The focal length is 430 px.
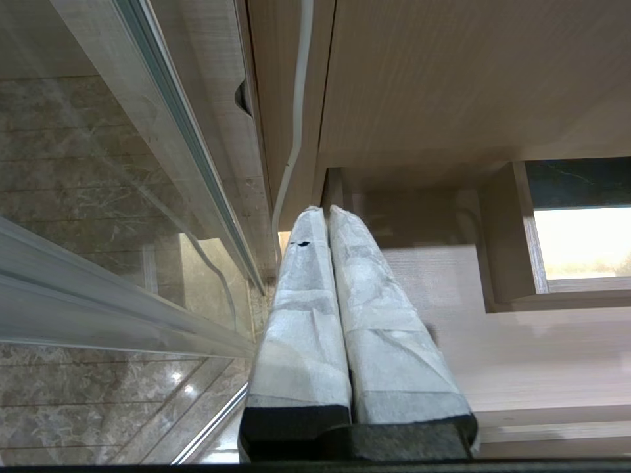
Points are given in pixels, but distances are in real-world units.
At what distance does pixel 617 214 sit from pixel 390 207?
32.7cm

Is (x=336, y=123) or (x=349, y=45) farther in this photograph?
(x=336, y=123)

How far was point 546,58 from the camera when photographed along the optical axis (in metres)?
0.300

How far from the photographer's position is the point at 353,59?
284 millimetres

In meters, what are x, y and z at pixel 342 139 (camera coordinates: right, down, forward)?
(0.023, -0.086, 0.382)

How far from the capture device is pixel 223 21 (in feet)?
0.669

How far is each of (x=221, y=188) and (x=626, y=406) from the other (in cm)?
57.1

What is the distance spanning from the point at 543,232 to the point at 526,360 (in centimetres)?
17.6

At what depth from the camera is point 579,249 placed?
0.608 metres

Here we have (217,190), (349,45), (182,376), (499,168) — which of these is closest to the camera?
(349,45)

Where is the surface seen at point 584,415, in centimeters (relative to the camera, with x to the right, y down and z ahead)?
(32.2, 21.6, 53.4)

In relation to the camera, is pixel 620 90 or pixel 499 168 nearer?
pixel 620 90

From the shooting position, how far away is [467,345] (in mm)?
555

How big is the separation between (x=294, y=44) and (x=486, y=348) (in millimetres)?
452

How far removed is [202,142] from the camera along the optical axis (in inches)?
9.93

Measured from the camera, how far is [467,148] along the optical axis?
426 mm

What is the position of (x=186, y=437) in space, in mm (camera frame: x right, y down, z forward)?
(-199, 308, 642)

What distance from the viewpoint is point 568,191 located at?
24.75 inches

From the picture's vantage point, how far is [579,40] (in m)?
0.285

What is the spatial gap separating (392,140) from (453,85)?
0.084 m

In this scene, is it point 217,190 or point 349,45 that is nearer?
point 349,45

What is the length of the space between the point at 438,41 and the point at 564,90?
0.433 ft

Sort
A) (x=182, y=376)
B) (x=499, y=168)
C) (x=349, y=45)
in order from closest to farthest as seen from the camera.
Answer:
(x=349, y=45) → (x=499, y=168) → (x=182, y=376)
